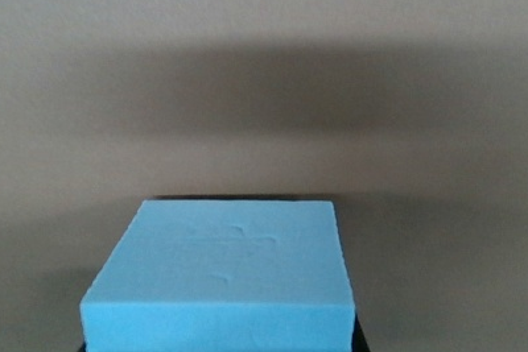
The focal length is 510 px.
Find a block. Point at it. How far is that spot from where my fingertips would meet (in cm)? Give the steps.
Where the fingertips would meet: pixel (232, 329), depth ≈ 16.4 cm
Block: pixel (217, 311), depth ≈ 11.4 cm
Ahead = object depth - fingertip depth = 11.4 - 16.4 = -5.0 cm
Right of the fingertips ≈ 0.0 cm
Down from the fingertips ≈ -2.3 cm
Total distance = √(ahead² + right² + down²) = √((-5.0)² + 0.0² + (-2.3)²) = 5.5 cm
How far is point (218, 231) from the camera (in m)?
0.148
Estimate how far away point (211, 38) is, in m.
0.156
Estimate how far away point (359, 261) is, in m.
0.186
